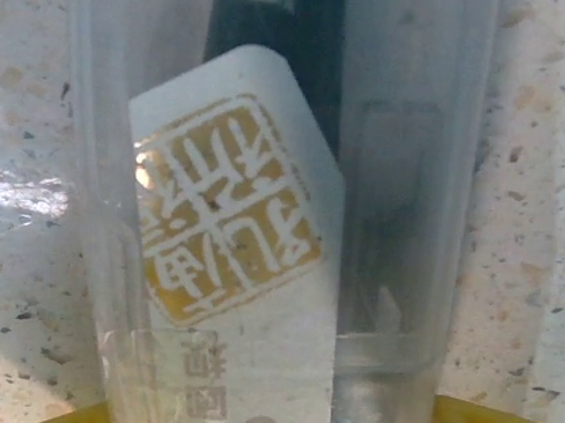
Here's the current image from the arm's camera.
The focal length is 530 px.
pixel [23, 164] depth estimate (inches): 3
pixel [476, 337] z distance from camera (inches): 3
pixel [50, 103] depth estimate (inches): 3
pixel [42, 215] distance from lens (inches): 3
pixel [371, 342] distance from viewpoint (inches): 3
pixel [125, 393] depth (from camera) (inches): 3
